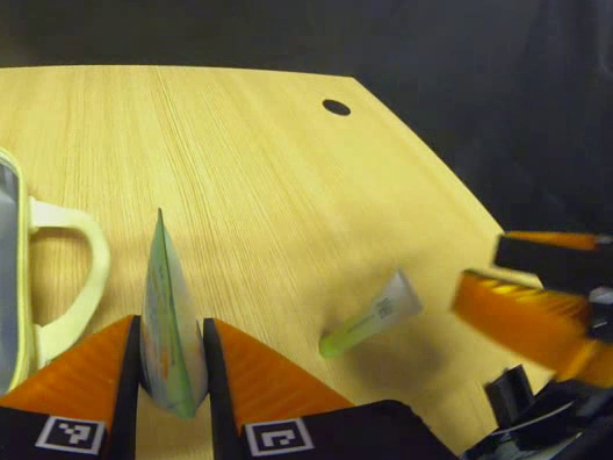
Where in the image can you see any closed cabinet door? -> not found
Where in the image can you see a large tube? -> (171, 321)
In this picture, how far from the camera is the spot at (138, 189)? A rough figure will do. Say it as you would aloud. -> thirty-seven centimetres
